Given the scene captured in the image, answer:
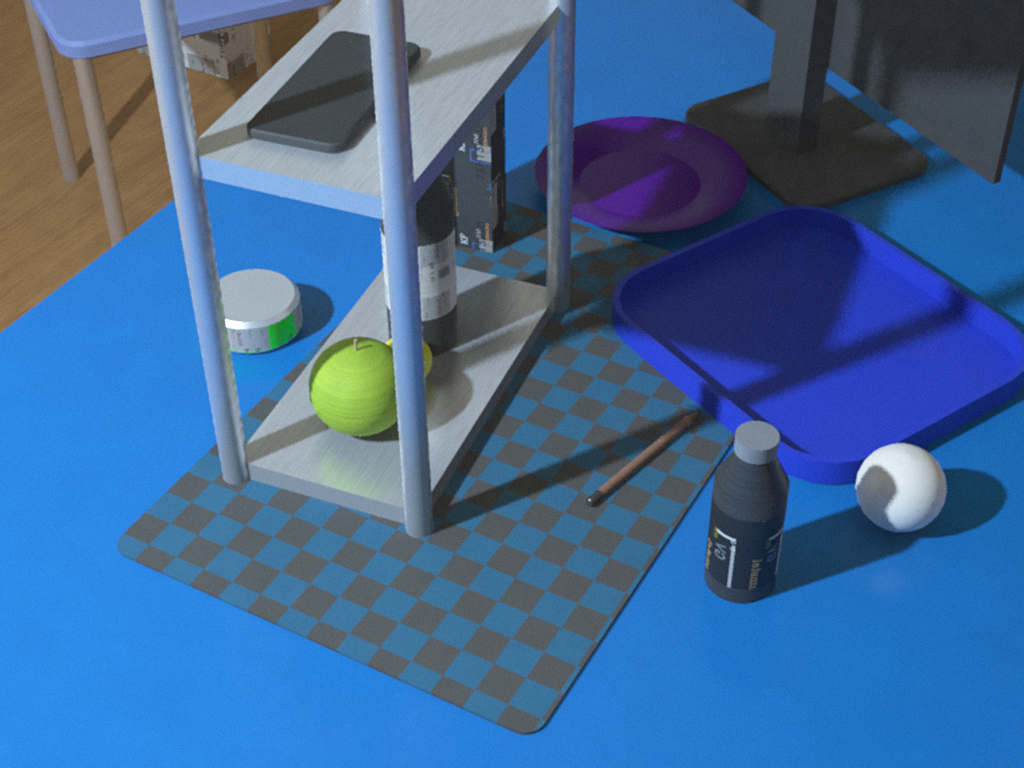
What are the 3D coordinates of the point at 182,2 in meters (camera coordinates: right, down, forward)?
(-0.493, -0.571, 2.354)

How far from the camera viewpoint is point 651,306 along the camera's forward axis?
1407mm

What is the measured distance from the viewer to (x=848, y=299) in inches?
55.63

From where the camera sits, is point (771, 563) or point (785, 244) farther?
point (785, 244)

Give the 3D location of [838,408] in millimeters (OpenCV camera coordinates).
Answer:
(270, 20, 1300)

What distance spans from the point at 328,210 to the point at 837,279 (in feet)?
1.617

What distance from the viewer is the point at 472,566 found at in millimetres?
1172

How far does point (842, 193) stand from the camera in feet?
5.038

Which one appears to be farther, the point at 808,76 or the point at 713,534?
the point at 808,76

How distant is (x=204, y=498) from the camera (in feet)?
4.033

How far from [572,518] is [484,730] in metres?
0.208

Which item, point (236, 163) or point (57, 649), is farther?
point (57, 649)

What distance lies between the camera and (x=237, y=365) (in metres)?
1.357

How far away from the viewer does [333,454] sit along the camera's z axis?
124.2cm

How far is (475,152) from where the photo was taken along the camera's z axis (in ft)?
4.627

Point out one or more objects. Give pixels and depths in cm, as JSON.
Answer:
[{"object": "tray", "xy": [819, 338], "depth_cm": 137.1}, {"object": "bottle", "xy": [747, 517], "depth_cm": 108.9}]

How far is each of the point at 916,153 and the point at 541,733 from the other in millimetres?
808

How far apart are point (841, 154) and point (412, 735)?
32.01 inches
